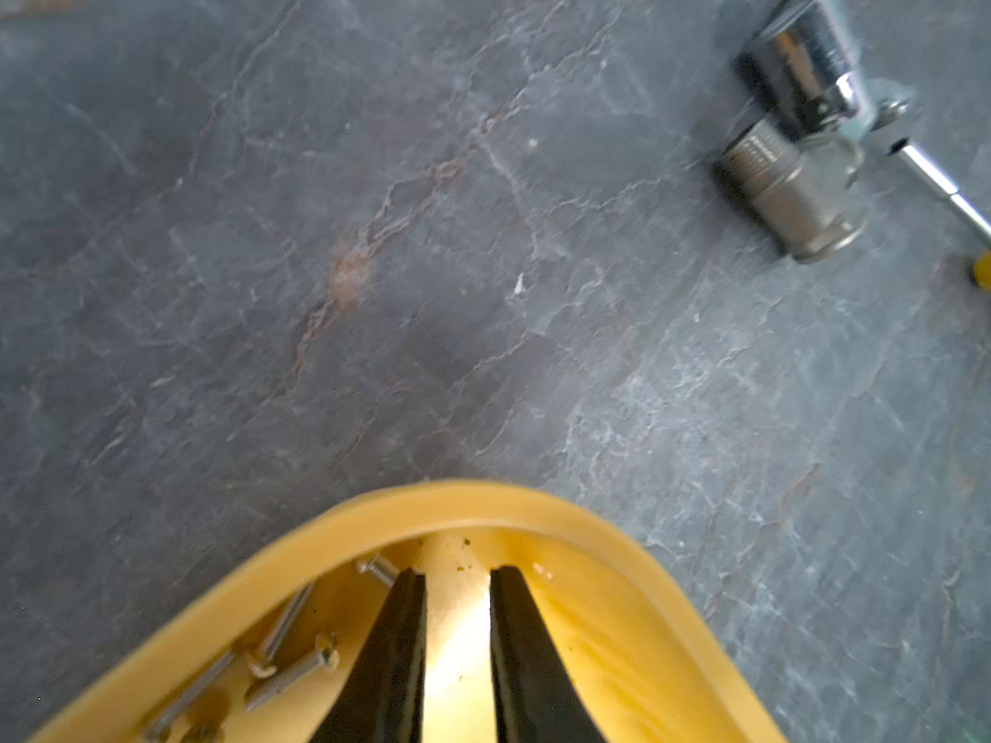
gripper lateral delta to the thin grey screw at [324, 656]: left 32 millimeters
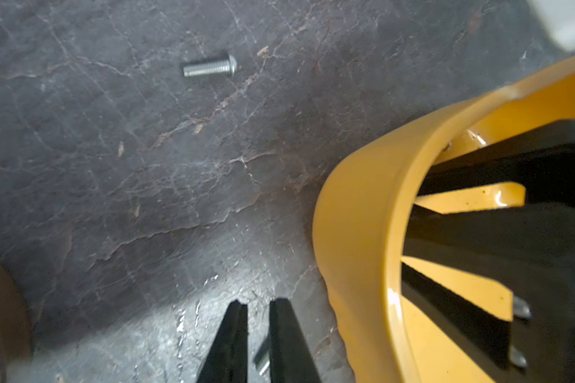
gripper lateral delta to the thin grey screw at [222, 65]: left 14 millimeters
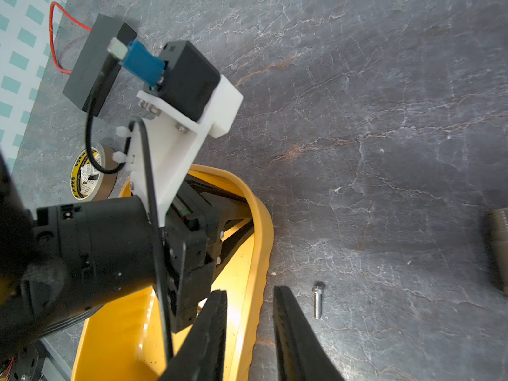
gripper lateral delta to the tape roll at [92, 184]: left 250 millimeters
